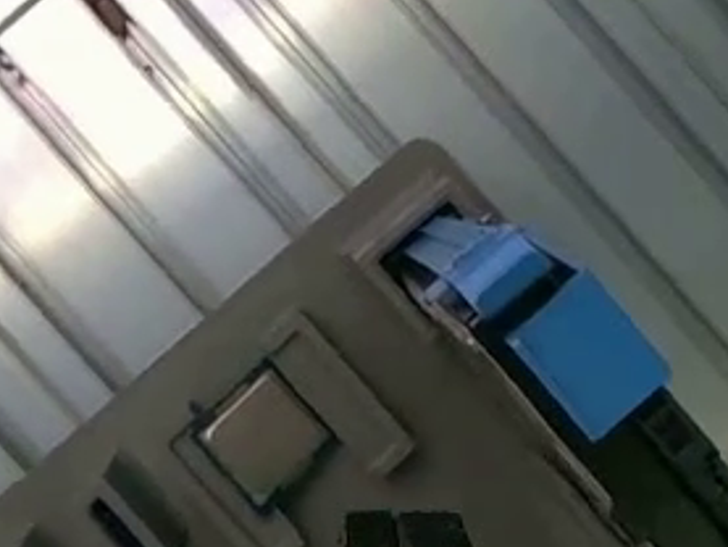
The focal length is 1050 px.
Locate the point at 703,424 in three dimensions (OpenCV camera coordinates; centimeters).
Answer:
(11.7, 5.1, 37.0)

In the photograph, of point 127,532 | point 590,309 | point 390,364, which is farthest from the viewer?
point 390,364

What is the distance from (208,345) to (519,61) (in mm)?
143

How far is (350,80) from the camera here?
353 mm

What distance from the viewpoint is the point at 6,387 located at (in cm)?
35.4

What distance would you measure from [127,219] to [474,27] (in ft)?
0.445

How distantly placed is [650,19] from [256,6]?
0.450ft

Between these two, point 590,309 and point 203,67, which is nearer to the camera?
point 590,309

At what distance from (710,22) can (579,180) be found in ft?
0.238

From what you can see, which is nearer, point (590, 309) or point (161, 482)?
point (590, 309)

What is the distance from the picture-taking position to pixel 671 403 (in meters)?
0.208

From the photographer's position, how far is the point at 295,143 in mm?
353

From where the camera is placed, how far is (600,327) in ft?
0.661

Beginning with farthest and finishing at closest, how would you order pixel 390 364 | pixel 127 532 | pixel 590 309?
pixel 390 364, pixel 127 532, pixel 590 309

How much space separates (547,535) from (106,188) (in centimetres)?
18.9

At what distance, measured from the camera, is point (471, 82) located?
358mm

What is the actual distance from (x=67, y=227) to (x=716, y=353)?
0.228m

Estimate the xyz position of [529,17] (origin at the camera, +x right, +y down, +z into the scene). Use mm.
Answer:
(57, -89, 356)

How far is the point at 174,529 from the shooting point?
1.131ft

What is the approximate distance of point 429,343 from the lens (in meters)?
0.352

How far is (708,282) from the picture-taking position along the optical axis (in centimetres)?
36.7

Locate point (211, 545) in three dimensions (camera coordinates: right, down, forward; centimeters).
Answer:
(-5.1, 8.9, 35.4)
